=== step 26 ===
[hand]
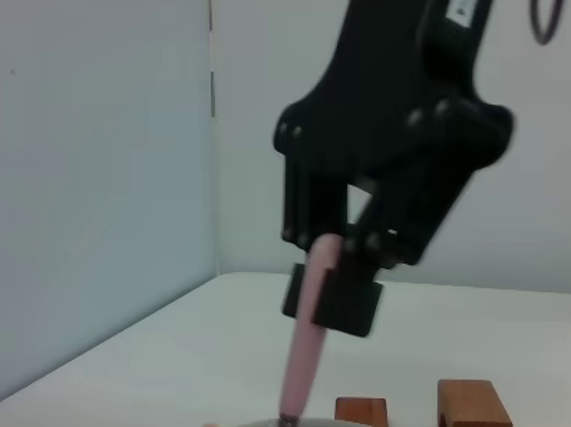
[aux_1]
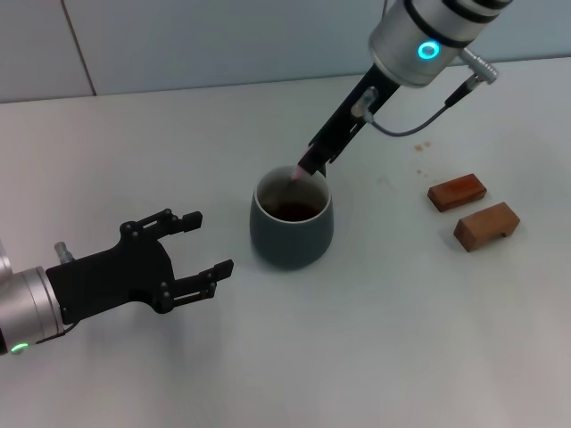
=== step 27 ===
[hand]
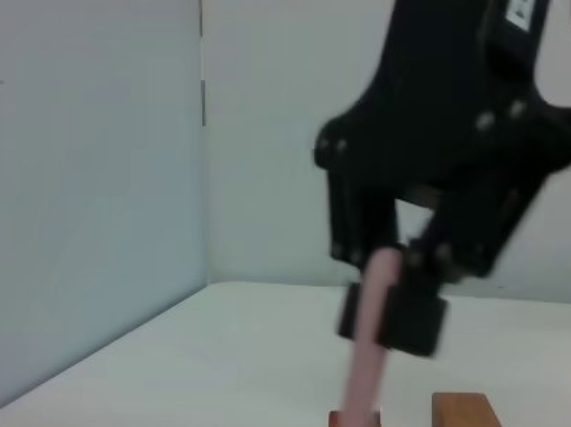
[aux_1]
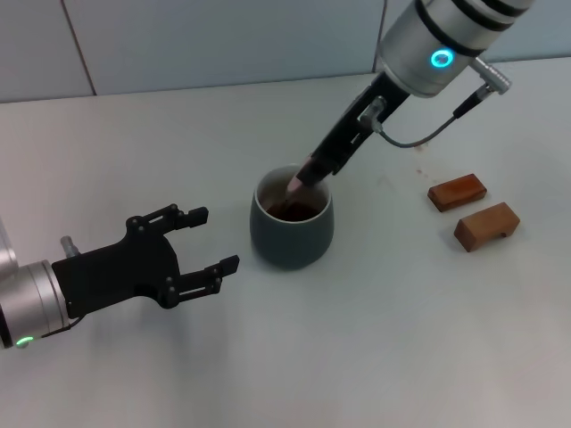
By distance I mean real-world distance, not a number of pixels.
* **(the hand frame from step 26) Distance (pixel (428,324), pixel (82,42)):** 13.8 in
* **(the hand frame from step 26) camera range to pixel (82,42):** 26.0 in
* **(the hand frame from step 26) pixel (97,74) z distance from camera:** 26.8 in
